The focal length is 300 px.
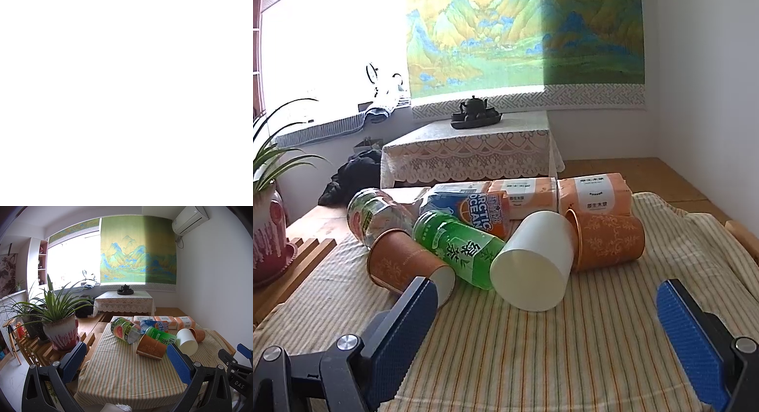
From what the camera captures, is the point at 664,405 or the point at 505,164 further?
the point at 505,164

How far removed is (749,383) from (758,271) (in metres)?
0.352

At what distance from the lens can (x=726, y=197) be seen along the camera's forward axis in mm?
995

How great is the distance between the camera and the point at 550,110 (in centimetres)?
173.6

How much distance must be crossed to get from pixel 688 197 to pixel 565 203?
1038 mm

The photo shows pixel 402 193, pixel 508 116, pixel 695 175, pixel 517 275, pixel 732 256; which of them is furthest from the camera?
pixel 508 116

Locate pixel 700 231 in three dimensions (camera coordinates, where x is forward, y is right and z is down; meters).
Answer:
(0.403, 0.304, 0.043)

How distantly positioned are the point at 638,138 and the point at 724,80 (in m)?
0.853

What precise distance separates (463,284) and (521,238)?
0.104 m

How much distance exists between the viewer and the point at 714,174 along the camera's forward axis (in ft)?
3.551

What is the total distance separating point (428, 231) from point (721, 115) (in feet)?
3.969

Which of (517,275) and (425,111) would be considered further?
(425,111)

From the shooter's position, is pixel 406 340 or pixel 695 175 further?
pixel 695 175

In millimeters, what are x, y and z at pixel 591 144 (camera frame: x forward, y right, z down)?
(1794, 527, -384)

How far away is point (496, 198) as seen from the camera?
414 millimetres

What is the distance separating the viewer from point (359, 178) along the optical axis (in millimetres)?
1441

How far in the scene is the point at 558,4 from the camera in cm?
145.6

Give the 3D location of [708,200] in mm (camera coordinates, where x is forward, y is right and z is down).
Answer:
(1131, 900, -19)

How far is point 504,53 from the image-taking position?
5.330 feet

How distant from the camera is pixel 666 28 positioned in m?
1.295

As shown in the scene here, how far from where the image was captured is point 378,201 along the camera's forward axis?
39.7 centimetres

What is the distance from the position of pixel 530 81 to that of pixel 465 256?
5.213 ft

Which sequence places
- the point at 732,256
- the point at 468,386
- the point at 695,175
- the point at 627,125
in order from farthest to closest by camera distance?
1. the point at 627,125
2. the point at 695,175
3. the point at 732,256
4. the point at 468,386
